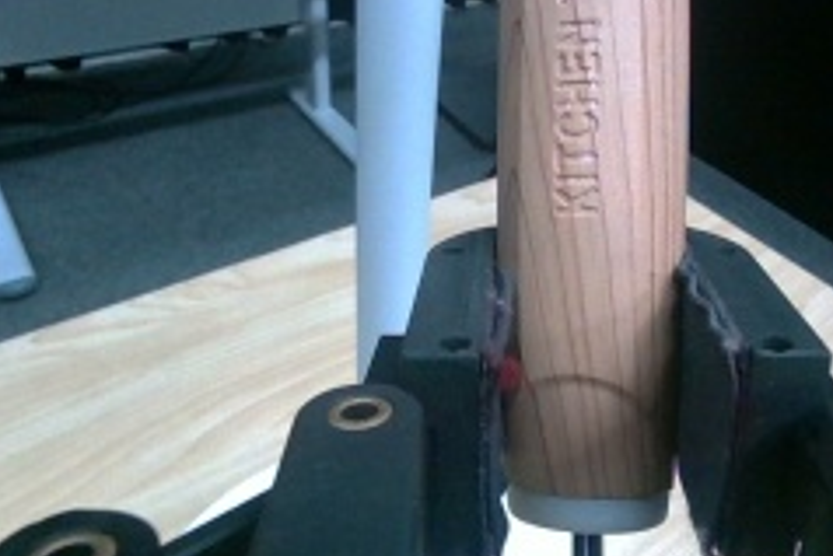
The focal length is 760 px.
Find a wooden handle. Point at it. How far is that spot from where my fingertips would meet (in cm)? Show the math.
Where the fingertips would meet: pixel (578, 283), depth ≈ 11.2 cm
Wooden handle: pixel (596, 50), depth ≈ 9.4 cm
Ahead = object depth − fingertip depth = 9.4 − 11.2 = -1.8 cm
Right of the fingertips ≈ 0.1 cm
Down from the fingertips ≈ -2.9 cm
Total distance = √(ahead² + right² + down²) = √((-1.8)² + 0.1² + (-2.9)²) = 3.4 cm
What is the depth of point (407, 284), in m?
0.213
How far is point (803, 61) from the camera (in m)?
1.334
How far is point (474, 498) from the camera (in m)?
0.080
